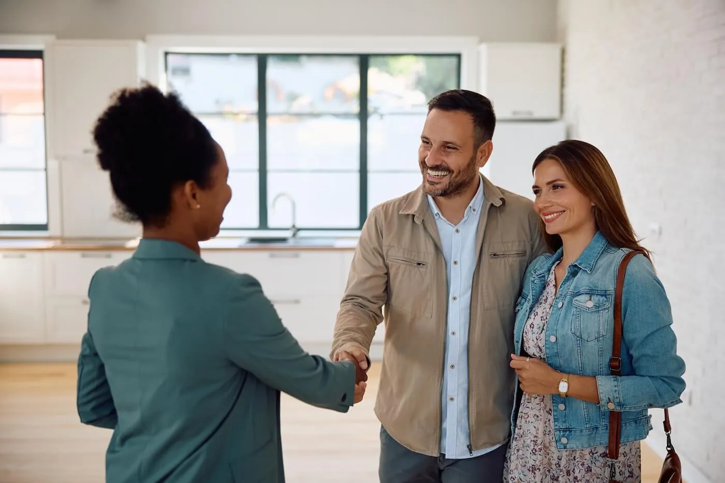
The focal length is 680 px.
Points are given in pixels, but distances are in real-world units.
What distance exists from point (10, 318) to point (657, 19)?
4.80 m

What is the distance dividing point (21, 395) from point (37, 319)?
2.61ft

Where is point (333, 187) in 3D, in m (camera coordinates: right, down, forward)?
(-0.25, -0.47, 5.84)

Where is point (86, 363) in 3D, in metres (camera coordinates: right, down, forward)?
(-0.53, 0.24, 1.32)

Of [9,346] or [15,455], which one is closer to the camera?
[15,455]

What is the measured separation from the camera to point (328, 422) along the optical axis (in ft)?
13.3

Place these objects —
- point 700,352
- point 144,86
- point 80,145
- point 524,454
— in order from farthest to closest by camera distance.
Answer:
point 80,145, point 700,352, point 524,454, point 144,86

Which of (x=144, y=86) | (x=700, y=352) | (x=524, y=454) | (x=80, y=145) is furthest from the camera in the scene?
(x=80, y=145)

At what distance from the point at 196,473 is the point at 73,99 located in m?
4.78

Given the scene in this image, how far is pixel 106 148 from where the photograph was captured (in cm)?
113

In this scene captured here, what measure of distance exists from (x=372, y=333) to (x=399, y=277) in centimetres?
18

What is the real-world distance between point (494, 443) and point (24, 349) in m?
4.63

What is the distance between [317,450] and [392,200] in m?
2.02

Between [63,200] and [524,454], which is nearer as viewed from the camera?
[524,454]

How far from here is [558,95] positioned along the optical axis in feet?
17.1

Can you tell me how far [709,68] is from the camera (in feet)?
9.68

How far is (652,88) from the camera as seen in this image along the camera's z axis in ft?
11.6

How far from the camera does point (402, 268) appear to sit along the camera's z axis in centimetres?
196

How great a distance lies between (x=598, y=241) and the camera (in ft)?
5.61

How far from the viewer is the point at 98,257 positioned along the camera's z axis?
16.8 ft

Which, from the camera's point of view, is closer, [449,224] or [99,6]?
[449,224]

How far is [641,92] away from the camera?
146 inches

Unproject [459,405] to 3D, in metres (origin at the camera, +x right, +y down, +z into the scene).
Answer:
(0.27, 0.45, 1.88)
